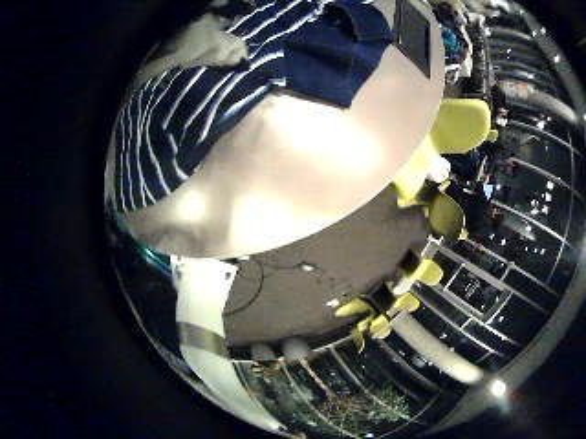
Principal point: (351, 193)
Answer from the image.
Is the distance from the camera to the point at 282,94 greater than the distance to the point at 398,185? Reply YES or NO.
NO
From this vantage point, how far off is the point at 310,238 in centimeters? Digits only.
112.5
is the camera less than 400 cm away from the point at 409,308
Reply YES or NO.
YES
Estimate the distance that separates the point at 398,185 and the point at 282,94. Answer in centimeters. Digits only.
83.5
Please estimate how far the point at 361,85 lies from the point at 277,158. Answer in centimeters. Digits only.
13.6
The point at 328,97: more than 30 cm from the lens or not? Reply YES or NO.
NO
